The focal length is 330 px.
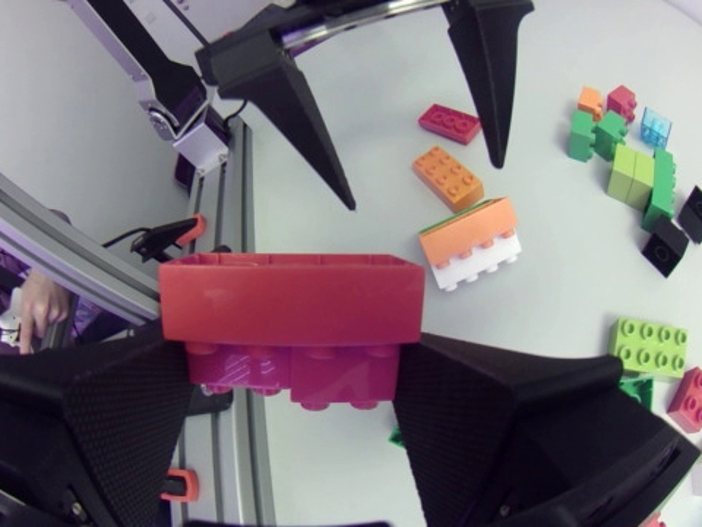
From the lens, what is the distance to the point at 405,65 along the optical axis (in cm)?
40.5

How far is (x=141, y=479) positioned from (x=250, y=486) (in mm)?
173

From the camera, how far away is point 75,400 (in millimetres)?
38

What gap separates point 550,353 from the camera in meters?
0.186

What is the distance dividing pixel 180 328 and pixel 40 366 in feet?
0.136

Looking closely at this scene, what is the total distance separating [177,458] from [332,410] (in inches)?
5.29

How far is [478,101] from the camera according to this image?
0.429ft

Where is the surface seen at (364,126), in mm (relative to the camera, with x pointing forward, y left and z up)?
(372, -20, 161)

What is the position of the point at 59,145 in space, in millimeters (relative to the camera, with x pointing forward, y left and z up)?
(1004, 1300, 532)

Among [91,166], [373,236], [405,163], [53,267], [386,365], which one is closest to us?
[386,365]

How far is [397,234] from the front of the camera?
11.09 inches

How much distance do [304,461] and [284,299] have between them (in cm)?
19.3

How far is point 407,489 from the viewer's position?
18.0 centimetres

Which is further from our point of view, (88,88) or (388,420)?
(88,88)

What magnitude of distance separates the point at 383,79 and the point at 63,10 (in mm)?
2195

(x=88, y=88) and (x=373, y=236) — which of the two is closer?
(x=373, y=236)

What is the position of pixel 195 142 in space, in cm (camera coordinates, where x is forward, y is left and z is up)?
(38.1, 20.0, 15.8)

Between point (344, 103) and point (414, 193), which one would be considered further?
point (344, 103)

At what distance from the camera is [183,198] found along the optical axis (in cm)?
180.5

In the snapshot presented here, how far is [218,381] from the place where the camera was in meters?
0.092

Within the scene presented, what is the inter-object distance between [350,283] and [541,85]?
358 millimetres

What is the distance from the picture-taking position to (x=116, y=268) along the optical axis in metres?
0.188

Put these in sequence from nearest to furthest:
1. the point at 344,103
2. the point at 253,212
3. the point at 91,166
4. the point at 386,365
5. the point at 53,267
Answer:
the point at 386,365 < the point at 53,267 < the point at 253,212 < the point at 344,103 < the point at 91,166
